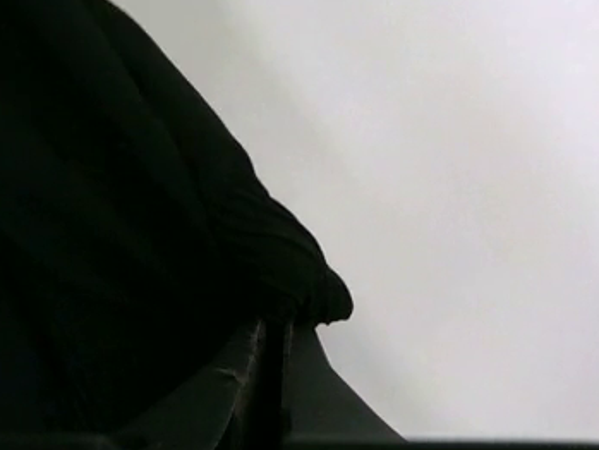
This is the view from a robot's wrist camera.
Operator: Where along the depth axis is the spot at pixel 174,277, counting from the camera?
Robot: 16.1 cm
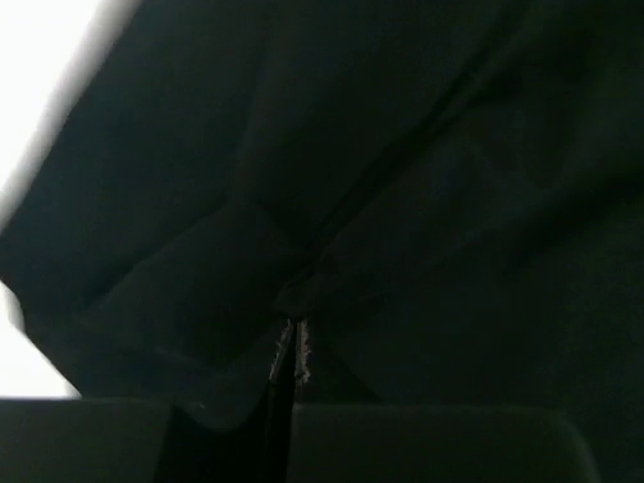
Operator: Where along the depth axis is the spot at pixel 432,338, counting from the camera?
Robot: 22.4 cm
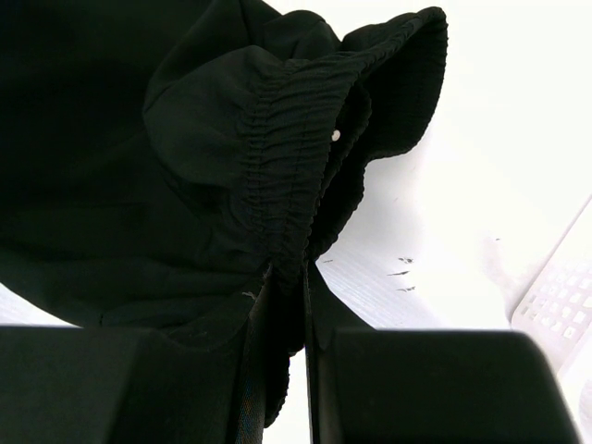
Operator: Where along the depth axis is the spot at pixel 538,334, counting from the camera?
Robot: 23.3 cm
